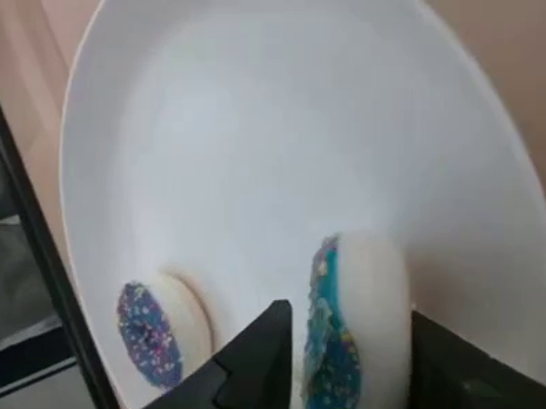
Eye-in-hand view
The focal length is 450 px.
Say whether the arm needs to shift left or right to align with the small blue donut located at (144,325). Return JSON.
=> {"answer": "left"}
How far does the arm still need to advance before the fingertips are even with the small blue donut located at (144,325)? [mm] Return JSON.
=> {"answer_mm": 54}
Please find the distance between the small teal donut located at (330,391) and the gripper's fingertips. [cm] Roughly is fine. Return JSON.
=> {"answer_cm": 2}
